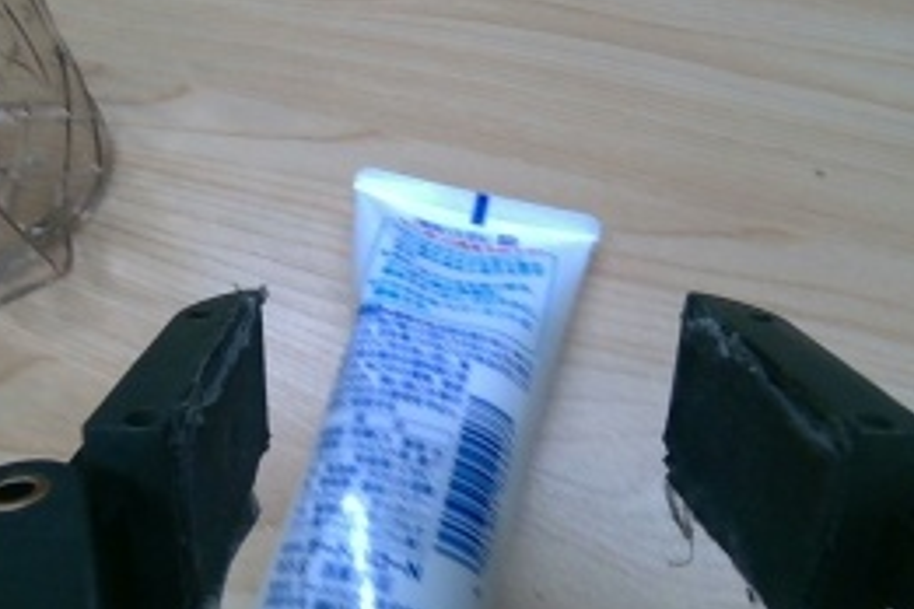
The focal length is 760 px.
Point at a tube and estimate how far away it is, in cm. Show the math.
Position in the image: (414, 460)
Edges: (314, 456), (514, 507)
Size in the image = sqrt((514 - 314)**2 + (507 - 456)**2) = 206 px
Actual size ~ 3.8 cm
Depth = focal length * actual size / size in the image = 760 * 3.8 / 206 = 14.0 cm
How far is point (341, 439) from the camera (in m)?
0.14
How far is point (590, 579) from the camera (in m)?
0.15
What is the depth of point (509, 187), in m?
0.21
